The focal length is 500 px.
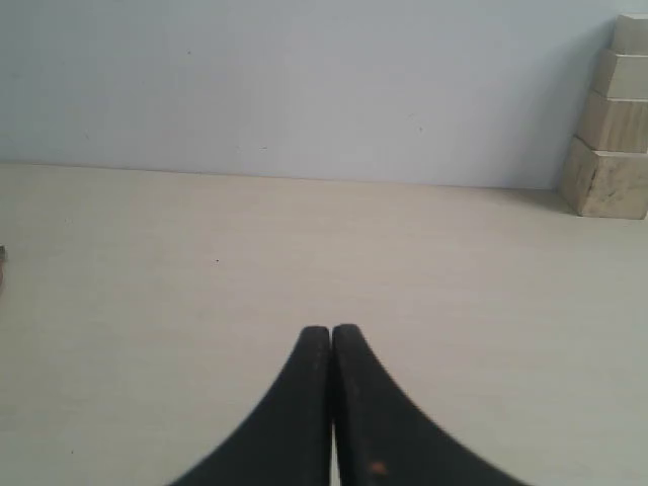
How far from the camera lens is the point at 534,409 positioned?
356mm

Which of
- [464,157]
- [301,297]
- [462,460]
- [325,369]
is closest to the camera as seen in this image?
[462,460]

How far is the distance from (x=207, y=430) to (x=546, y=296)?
0.328 meters

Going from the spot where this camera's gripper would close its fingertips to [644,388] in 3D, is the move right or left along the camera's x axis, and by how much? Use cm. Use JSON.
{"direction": "right", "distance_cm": 24.1}

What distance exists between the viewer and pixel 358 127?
644 mm

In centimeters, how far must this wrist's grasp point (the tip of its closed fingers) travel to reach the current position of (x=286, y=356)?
28.2

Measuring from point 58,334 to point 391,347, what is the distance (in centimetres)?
26.8

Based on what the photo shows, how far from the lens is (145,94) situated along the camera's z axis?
0.637 metres

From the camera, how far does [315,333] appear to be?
11.3 cm

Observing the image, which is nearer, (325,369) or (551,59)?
(325,369)

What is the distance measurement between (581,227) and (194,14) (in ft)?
1.702

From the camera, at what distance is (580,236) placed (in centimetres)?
57.9

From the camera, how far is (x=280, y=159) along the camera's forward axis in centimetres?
67.2

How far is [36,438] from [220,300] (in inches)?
6.71

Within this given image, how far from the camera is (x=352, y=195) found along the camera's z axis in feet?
2.111

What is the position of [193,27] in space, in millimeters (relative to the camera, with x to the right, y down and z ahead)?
(-152, -231, 594)

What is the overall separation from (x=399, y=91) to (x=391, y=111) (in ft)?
0.088

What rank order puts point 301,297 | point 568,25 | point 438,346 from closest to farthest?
point 438,346 < point 301,297 < point 568,25

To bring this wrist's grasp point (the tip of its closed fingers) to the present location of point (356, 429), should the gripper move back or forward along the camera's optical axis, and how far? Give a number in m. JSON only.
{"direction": "back", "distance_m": 0.045}

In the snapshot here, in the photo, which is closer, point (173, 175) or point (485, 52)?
point (485, 52)

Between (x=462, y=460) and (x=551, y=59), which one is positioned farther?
(x=551, y=59)

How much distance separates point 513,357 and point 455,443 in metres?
0.363

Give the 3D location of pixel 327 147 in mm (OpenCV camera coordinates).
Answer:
(7, -101, 661)

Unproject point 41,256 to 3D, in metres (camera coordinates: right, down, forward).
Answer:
(-0.278, 0.033, 0.498)

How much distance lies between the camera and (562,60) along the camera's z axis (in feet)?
1.949

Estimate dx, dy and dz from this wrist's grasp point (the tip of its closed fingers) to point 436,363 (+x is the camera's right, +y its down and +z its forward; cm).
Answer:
(8.8, 7.6, 27.1)

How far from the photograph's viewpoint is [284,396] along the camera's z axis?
0.281 ft
